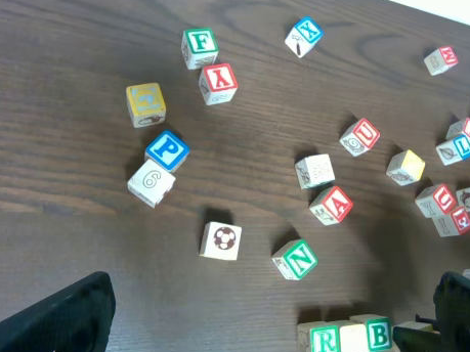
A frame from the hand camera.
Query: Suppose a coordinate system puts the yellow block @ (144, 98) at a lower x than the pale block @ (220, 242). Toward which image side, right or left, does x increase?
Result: Right
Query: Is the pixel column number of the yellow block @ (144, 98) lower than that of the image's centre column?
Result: Yes
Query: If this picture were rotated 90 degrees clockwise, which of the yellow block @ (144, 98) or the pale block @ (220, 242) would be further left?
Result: The pale block
